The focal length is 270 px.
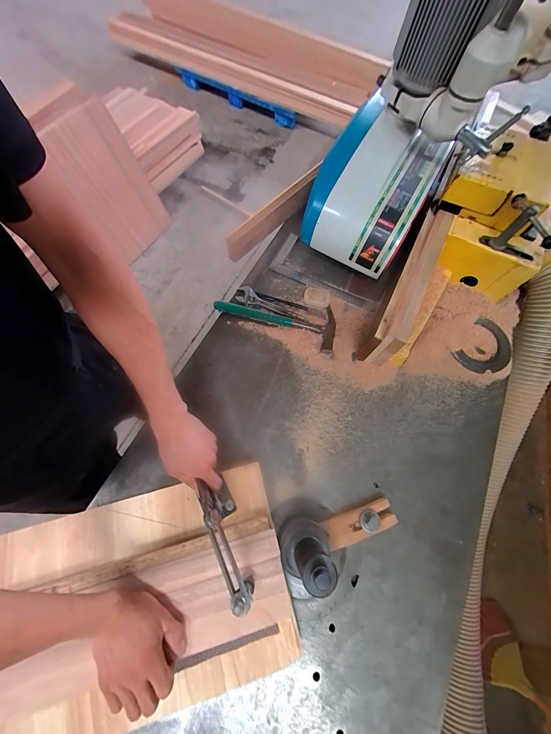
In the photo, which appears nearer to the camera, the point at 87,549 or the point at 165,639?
the point at 165,639

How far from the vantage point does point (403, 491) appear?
1.776 feet

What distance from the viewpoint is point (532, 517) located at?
133.9 cm

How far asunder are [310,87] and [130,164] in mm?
1303

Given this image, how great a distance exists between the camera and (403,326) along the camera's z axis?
20.19 inches

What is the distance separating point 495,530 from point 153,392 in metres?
1.70

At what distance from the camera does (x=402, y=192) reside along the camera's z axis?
23.64 inches

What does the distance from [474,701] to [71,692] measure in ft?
3.64

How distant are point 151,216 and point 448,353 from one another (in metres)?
1.91

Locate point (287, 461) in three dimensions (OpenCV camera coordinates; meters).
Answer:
(0.025, 0.193, 0.550)

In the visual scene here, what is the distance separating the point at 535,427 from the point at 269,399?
5.862 ft

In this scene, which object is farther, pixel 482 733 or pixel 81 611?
pixel 482 733

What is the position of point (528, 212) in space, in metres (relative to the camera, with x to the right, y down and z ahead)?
(0.497, -0.304, 0.530)

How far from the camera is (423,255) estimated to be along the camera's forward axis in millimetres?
602

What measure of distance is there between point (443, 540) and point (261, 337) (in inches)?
21.85

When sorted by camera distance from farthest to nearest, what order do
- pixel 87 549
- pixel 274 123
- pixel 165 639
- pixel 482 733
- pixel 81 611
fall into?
pixel 274 123 > pixel 482 733 > pixel 87 549 > pixel 165 639 > pixel 81 611

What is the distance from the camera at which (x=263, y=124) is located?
2.17 m

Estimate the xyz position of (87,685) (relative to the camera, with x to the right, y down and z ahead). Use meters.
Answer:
(-0.258, 0.437, 0.370)

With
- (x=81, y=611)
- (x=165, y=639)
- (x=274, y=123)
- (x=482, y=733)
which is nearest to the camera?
(x=81, y=611)

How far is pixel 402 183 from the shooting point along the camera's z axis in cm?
61.1

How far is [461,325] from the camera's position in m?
0.68

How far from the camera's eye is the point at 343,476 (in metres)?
0.55
